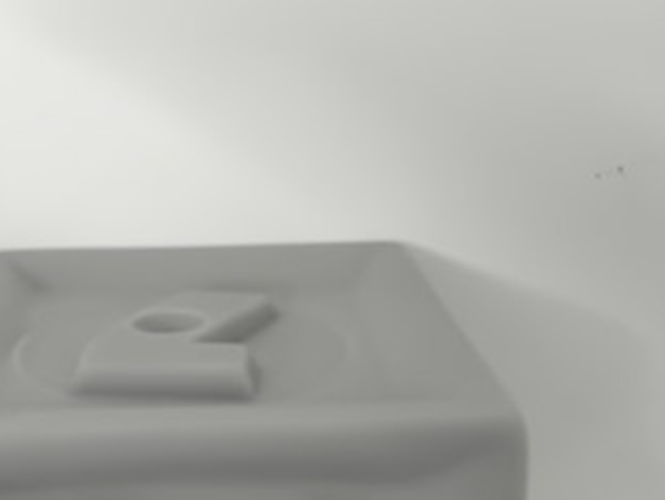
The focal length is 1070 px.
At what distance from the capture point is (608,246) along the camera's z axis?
142 mm

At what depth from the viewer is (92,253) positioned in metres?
0.14

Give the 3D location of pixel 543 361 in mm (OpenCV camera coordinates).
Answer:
(28, 15, 146)

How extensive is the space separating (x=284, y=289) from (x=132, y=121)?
2.8 cm

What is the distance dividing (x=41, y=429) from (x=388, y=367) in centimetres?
3.4

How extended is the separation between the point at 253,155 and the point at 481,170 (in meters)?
0.03

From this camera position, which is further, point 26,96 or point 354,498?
point 26,96

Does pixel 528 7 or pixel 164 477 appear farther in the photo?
pixel 528 7

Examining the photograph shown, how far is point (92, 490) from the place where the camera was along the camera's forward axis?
8.8 centimetres

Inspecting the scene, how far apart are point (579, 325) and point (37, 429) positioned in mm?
82

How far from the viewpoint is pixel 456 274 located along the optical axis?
0.463 feet

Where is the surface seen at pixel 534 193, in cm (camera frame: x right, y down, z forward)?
(2.5, -0.7, 13.9)

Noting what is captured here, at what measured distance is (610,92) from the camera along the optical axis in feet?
0.45

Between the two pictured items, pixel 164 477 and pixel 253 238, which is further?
pixel 253 238

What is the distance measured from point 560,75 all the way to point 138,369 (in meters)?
0.07

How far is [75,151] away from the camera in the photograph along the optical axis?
0.13m

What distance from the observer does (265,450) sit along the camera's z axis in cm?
8.8

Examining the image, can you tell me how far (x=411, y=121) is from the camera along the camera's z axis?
13.5cm

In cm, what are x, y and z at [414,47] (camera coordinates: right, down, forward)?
(1.0, -2.5, 13.3)

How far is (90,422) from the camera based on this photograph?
0.283ft

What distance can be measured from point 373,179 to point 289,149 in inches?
0.45
